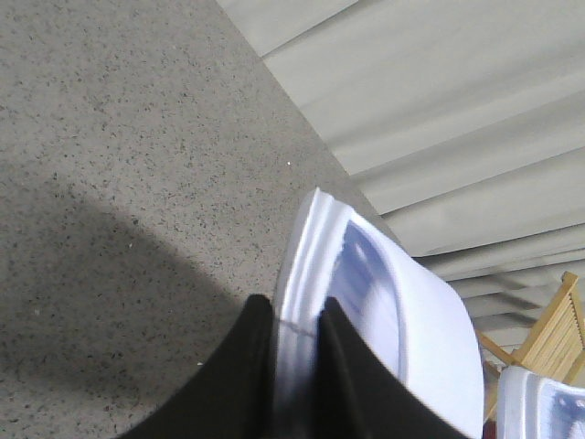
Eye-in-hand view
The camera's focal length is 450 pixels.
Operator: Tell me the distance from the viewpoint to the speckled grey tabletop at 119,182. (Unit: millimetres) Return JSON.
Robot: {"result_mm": 311}
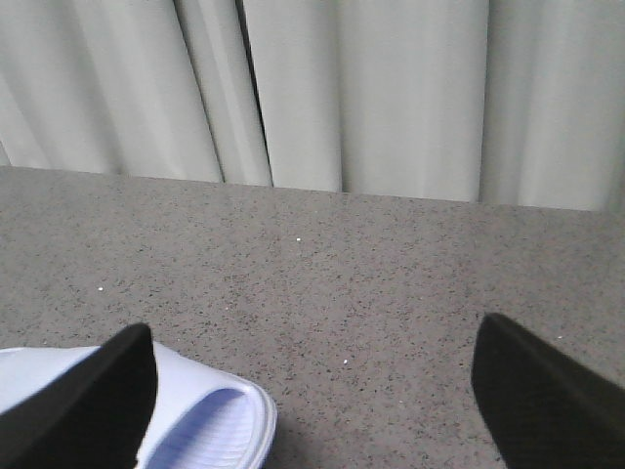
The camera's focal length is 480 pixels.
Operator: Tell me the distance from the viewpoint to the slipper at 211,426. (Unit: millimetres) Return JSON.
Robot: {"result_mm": 270}
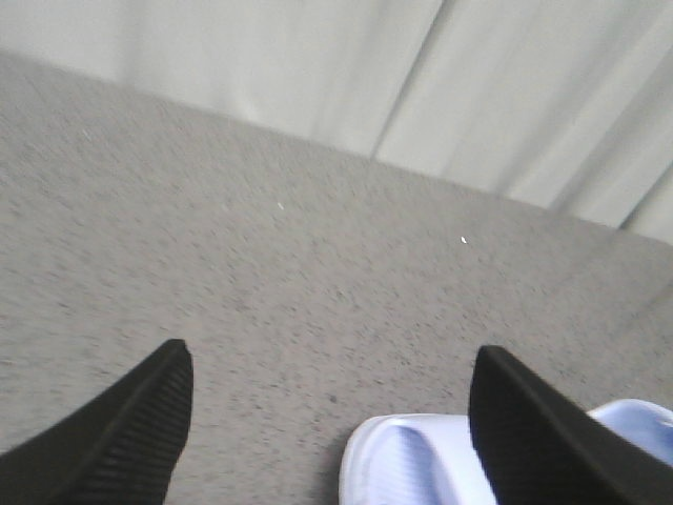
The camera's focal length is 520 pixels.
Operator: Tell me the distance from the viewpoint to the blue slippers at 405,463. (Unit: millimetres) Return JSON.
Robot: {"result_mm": 248}
